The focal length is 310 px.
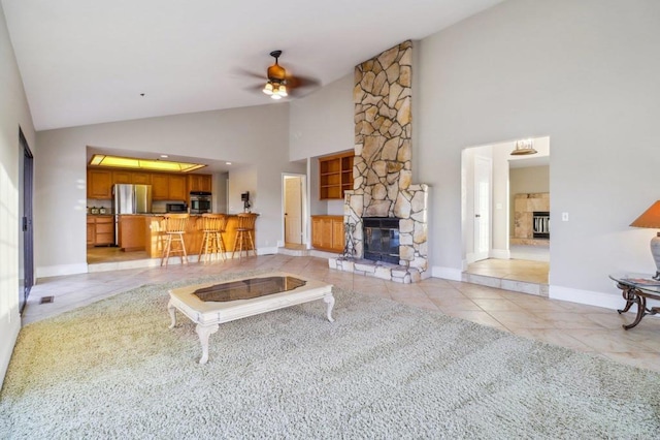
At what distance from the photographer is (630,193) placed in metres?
3.43

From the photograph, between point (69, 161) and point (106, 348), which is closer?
point (106, 348)

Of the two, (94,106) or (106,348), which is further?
(94,106)

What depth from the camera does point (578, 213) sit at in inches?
150

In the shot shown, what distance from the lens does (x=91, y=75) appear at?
3.50m

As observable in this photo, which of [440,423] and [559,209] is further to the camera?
[559,209]

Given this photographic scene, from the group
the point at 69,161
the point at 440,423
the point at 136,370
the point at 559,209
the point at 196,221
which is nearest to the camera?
the point at 440,423

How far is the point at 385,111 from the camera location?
5.69 m

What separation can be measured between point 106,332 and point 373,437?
2.67 metres

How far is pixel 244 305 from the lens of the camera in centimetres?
249

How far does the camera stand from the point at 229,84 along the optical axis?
5.23m

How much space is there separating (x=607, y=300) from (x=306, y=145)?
634 centimetres

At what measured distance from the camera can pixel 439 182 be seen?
5.21 meters

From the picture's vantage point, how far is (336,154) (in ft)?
24.4

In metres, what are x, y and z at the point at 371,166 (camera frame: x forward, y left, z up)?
(5.95, -0.79, 1.01)

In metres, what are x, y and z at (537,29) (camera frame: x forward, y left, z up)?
(4.05, -2.68, 2.46)

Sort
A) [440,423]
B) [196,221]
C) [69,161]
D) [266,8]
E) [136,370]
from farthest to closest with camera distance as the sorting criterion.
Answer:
1. [196,221]
2. [69,161]
3. [266,8]
4. [136,370]
5. [440,423]

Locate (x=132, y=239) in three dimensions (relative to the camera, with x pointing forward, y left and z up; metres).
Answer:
(7.57, 4.77, -0.46)

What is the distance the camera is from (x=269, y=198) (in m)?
7.96

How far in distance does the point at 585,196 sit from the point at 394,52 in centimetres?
368

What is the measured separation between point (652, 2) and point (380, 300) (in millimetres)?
4303

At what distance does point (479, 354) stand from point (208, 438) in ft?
6.45

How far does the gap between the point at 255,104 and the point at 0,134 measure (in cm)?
557
